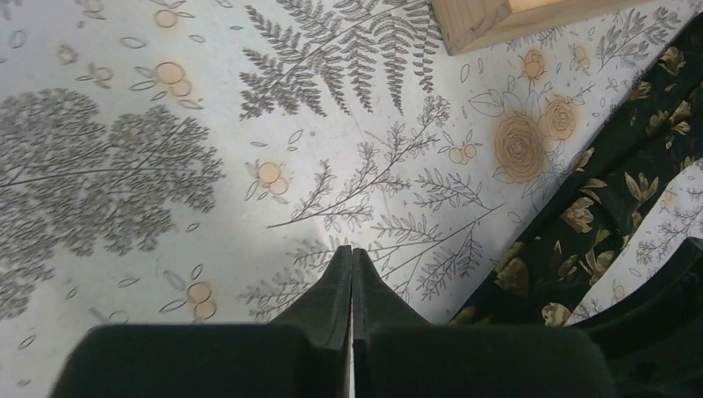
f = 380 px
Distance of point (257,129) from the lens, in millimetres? Roughly 177 millimetres.
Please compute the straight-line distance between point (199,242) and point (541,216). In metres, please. That's roughly 0.192 metres.
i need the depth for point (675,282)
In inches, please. Roughly 5.7 inches.
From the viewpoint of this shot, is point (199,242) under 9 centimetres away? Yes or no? No
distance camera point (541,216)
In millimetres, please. Depth: 226 millimetres.
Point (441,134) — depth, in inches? Approximately 8.3 inches.
